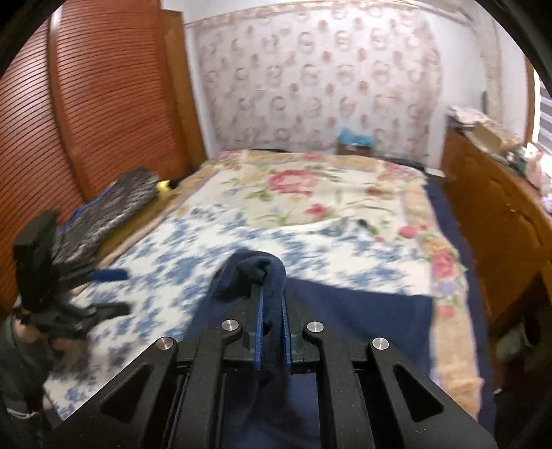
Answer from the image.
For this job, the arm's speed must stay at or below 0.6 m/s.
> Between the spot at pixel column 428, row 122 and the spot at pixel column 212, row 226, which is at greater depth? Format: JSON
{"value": "spot at pixel column 428, row 122"}
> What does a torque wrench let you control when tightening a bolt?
It lets you control how much turning force is applied to the bolt.
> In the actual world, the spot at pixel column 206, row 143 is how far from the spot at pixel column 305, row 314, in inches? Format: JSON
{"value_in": 97.7}
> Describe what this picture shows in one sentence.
A gripper is over a plain dark blue cloth lying on a bed with flower-patterned covers, in a room with a patterned curtain and wooden furniture.
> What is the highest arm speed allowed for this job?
The highest arm speed allowed is 0.6 m/s.
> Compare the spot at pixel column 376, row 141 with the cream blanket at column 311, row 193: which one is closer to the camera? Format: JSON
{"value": "cream blanket at column 311, row 193"}
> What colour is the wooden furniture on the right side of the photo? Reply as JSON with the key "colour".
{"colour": "brown"}
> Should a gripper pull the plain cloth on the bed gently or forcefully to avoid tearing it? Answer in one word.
Gently
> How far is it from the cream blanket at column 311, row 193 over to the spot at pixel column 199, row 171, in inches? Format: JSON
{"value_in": 26.7}
